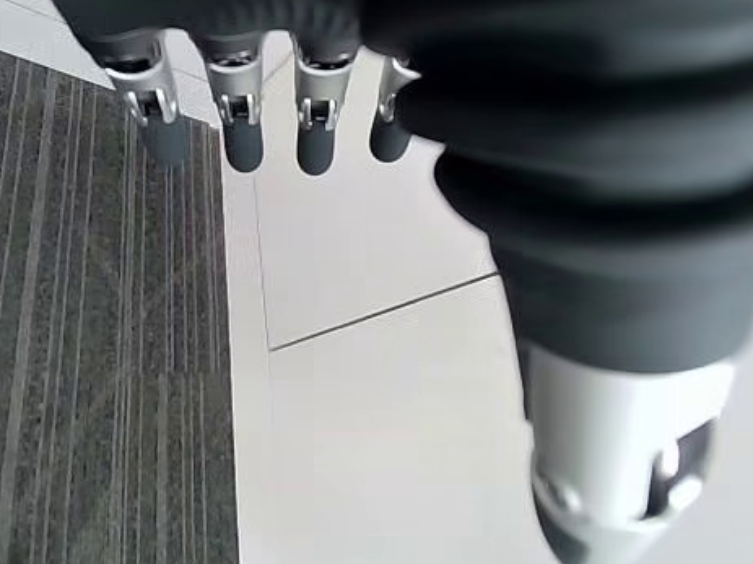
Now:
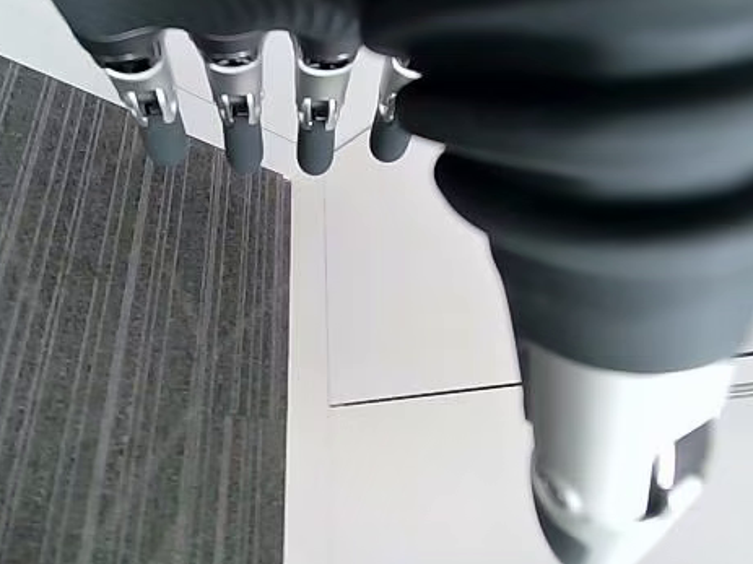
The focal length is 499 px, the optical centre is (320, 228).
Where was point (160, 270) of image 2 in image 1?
[69, 228]
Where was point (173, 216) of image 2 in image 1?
[81, 171]
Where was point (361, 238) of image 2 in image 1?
[289, 173]
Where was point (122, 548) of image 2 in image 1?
[47, 520]
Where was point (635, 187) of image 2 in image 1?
on the gripper
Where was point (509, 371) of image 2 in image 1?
[438, 280]
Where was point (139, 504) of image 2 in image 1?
[63, 473]
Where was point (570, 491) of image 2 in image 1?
on the gripper
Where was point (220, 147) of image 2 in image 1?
hidden
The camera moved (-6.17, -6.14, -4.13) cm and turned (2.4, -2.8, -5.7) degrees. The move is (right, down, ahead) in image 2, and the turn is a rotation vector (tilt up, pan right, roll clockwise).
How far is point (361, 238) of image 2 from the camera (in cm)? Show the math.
Same point in image 1: (289, 173)
Lens distortion: small
With the camera's turn undone = (289, 173) rotated by (-2.4, 2.8, 5.7) degrees = (318, 193)
Shift in y = 193 - 238 = -45 px
Pixels from centre = 193 - 228 = -35 px
Depth = (focal length * move down - pixels from centre * move ahead) / shift = (499 * (-6.14) - (-35) * (-4.13)) / (-45) = (-3063.86 - 144.55) / (-45) = -3208.41 / (-45) = 71.3 cm
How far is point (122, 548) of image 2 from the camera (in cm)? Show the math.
Same point in image 1: (47, 520)
Lens distortion: small
With the camera's turn undone = (47, 520) rotated by (-2.4, 2.8, 5.7) degrees = (43, 513)
Shift in x = 43 - 122 = -79 px
Pixels from centre = 43 - 320 = -277 px
Depth = (focal length * move right - pixels from centre * move ahead) / shift = (499 * (-6.17) - (-277) * (-4.13)) / (-79) = (-3078.83 - 1144.01) / (-79) = -4222.84 / (-79) = 53.5 cm
